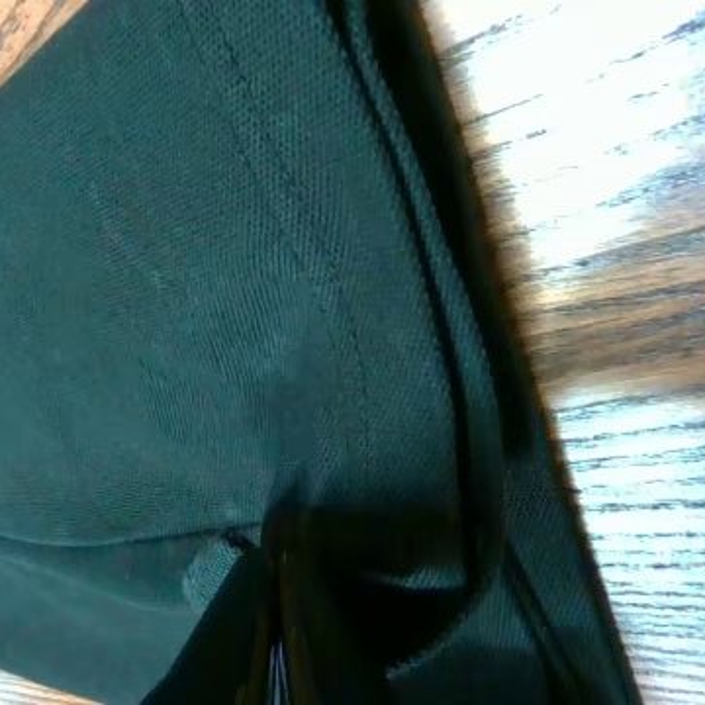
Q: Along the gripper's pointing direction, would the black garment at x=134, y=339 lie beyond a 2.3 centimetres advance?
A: yes
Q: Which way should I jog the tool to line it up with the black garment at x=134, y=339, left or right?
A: To line up with the black garment at x=134, y=339, the gripper must shift left.
